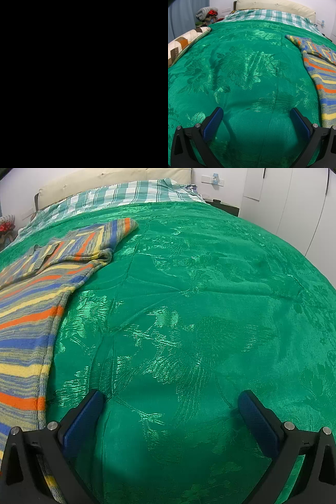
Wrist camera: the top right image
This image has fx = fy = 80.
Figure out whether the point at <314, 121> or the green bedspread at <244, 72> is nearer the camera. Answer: the point at <314, 121>
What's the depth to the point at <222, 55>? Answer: 162 mm
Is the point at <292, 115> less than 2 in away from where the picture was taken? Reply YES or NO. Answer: NO
